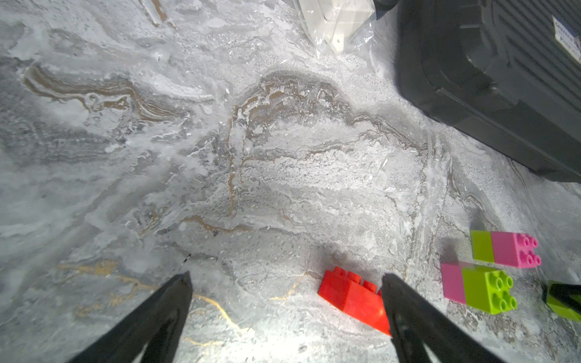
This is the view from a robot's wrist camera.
Suppose the magenta brick near 513,246 is slid to the right in the camera's view while the gripper stays still. Relative to the gripper, is the magenta brick near 513,246 moving away from it or toward it? -> away from it
After a quarter turn to the right, which edge would the magenta brick near 513,246 be closer to, the bottom or top? -> bottom
